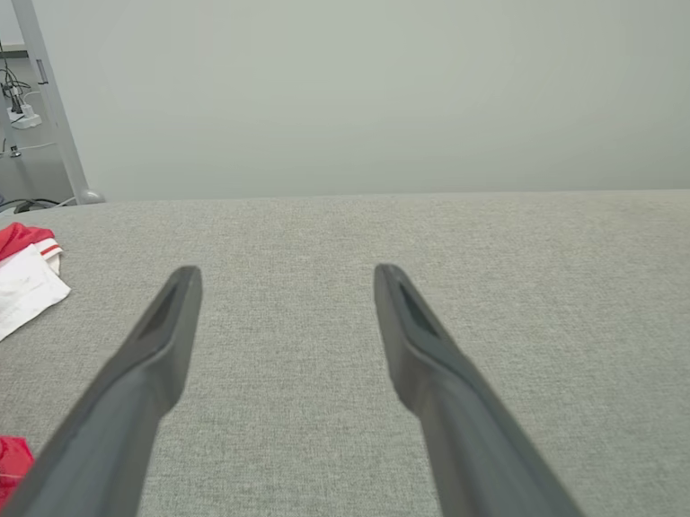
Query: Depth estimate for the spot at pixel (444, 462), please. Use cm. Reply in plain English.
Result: Relative to the camera, the spot at pixel (444, 462) sits at a depth of 7.0 cm.
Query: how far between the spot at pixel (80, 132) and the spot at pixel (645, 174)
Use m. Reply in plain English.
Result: The vector from the spot at pixel (80, 132) to the spot at pixel (645, 174) has a length of 0.874 m.
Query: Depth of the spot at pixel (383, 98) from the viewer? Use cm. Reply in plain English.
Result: The spot at pixel (383, 98) lies at roughly 62.8 cm from the camera.
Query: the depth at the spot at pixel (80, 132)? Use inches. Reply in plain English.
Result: The range from the camera to the spot at pixel (80, 132) is 24.0 in.
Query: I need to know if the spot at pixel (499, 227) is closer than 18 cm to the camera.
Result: no
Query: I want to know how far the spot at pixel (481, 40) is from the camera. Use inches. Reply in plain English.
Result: The camera is separated from the spot at pixel (481, 40) by 23.5 in.
